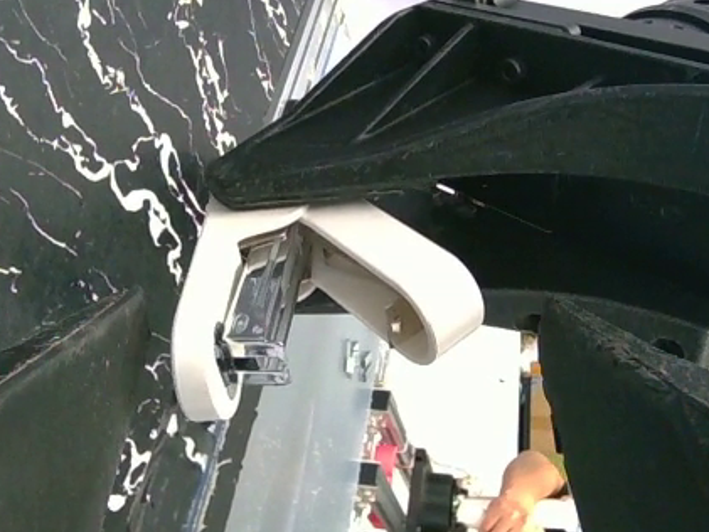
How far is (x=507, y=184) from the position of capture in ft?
0.637

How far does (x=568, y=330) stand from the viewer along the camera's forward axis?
0.414ft

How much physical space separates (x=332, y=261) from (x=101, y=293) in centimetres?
22.8

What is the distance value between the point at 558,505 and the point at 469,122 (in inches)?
41.17

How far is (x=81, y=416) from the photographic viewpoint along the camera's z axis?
113mm

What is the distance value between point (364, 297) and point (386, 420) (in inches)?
33.70

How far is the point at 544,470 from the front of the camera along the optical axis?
107.5 centimetres

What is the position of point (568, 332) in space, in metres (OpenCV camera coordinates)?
(0.040, 0.012, 0.126)

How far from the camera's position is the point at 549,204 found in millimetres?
186

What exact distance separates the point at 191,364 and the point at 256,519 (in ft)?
1.585

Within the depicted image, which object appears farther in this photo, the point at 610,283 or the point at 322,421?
the point at 322,421

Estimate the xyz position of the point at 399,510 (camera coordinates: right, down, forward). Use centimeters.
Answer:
(7.4, 39.9, 110.5)

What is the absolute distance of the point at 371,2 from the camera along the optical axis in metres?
0.724

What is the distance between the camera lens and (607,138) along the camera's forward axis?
0.138 m

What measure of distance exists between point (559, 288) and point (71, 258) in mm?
251

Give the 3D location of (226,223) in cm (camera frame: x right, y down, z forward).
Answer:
(-3.0, -1.0, 15.7)

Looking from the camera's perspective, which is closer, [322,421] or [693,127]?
[693,127]

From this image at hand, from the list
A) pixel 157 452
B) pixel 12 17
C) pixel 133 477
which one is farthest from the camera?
pixel 157 452

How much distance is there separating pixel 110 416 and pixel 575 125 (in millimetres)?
111

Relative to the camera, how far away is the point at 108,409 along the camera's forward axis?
126 mm

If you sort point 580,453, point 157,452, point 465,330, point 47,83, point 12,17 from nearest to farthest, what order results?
point 580,453 → point 465,330 → point 12,17 → point 47,83 → point 157,452

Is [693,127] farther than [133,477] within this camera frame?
No

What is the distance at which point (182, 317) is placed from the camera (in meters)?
0.133
